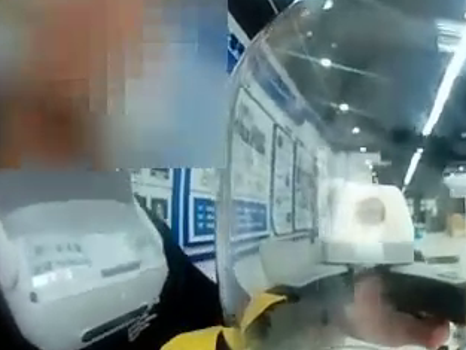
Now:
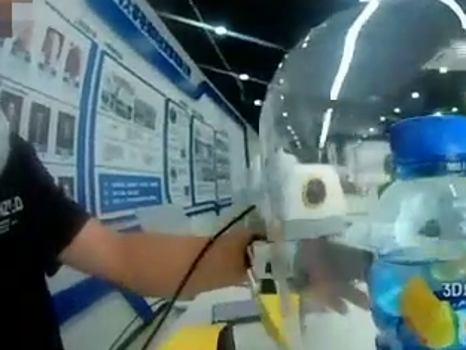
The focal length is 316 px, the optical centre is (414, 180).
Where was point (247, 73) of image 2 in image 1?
[347, 103]
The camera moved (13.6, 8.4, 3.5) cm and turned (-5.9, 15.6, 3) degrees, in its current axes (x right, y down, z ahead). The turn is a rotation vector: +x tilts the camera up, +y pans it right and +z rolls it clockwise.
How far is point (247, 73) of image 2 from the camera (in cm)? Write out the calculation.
In image 1: (347, 103)
Lens distortion: too large to triangulate
Depth by eye: about 412.0 cm
